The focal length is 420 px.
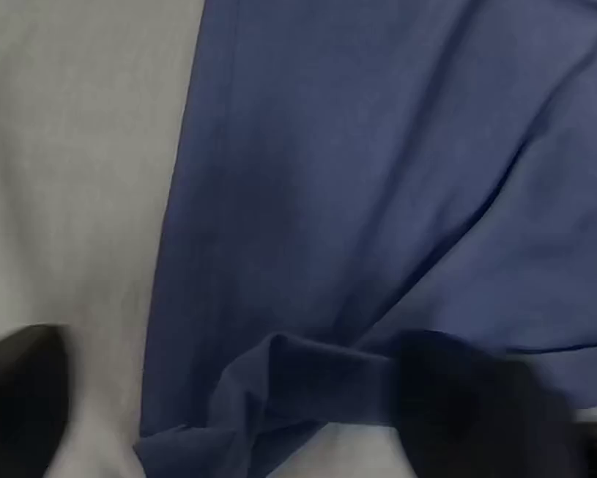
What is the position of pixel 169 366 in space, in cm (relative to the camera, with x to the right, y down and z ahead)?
(-4.1, 4.4, 13.3)

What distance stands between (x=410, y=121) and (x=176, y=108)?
0.110m

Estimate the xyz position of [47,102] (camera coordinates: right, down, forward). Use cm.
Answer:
(-11.6, -5.9, 16.1)

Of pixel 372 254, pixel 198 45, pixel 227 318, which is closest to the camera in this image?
pixel 227 318

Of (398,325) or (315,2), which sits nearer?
(398,325)

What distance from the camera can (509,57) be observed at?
225mm

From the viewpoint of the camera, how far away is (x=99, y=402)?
129mm

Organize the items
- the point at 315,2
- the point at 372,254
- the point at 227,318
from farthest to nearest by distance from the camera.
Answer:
the point at 315,2 → the point at 372,254 → the point at 227,318

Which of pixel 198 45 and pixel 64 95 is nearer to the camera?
pixel 64 95

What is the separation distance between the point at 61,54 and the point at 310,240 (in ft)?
0.503

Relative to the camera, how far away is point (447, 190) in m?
0.179

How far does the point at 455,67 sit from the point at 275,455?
0.208 meters

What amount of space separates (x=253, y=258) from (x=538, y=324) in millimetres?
125

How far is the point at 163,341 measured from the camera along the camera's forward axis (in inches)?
5.33

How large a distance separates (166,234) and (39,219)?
0.053 m

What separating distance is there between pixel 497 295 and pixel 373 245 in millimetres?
60

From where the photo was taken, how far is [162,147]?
165 millimetres

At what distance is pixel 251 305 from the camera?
14.6cm

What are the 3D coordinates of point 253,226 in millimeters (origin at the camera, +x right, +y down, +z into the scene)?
(-17, -5, 158)

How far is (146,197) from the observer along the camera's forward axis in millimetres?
156

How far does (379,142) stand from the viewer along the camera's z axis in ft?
0.595

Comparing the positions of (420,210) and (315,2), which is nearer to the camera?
(420,210)

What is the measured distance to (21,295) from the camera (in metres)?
0.132
